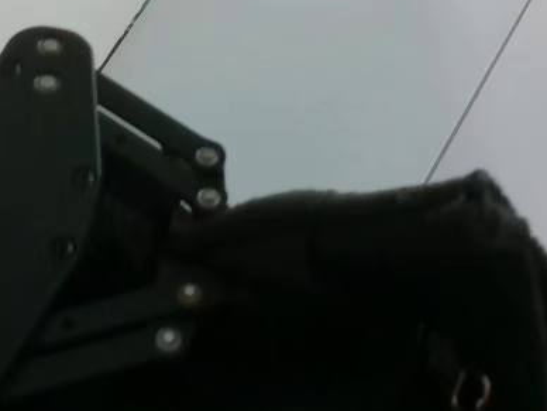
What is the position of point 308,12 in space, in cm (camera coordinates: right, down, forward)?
(2.9, -16.4, 74.1)

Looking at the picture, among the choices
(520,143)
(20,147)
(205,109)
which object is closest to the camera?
(20,147)

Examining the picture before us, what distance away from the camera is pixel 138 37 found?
0.81m

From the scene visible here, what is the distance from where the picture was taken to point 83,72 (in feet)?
0.50

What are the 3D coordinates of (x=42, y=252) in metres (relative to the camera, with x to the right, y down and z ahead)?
(-0.036, 0.007, 0.132)

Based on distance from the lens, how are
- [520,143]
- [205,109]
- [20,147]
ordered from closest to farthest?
[20,147] → [520,143] → [205,109]

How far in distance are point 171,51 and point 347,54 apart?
175mm

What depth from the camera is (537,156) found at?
586 millimetres

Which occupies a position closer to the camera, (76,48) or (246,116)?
(76,48)

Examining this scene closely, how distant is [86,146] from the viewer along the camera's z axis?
0.472ft

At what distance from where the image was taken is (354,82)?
2.235 feet

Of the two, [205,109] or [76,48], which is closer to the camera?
[76,48]

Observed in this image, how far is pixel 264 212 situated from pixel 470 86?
536mm

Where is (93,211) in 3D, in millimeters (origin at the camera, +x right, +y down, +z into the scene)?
(-29, 1, 137)

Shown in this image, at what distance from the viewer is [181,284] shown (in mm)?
134

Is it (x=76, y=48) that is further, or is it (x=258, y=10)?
(x=258, y=10)

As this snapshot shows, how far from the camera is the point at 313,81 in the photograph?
699 mm

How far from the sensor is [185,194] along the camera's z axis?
0.480 ft

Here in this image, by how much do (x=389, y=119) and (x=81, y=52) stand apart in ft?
1.68

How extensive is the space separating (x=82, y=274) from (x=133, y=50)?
0.69m

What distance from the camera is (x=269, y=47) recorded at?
0.74 meters

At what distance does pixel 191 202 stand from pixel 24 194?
0.03 meters

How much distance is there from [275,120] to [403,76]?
4.15 inches
